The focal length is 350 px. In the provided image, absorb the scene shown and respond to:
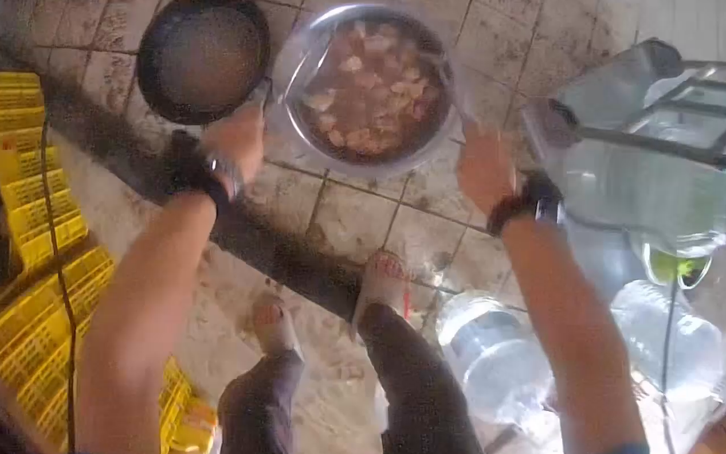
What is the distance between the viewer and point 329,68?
75.3 cm

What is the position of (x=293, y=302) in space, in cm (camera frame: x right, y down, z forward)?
(-19.5, 20.9, 94.6)

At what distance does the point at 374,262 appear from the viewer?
3.035ft

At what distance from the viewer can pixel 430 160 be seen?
2.898 ft

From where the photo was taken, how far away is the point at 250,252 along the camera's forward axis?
2.976 feet

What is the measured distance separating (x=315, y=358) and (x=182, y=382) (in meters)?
0.449

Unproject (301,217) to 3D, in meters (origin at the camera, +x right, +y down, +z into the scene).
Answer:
(-0.159, -0.026, 0.907)

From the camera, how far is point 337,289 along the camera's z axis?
96.1 centimetres

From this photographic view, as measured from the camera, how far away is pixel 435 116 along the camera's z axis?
0.826 meters

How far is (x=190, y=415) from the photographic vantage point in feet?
3.002

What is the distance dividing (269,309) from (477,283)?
0.636m

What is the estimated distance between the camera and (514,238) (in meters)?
0.377

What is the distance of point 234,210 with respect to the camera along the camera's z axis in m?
0.869

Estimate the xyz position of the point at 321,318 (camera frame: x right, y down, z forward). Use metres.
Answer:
(-0.118, 0.257, 0.966)
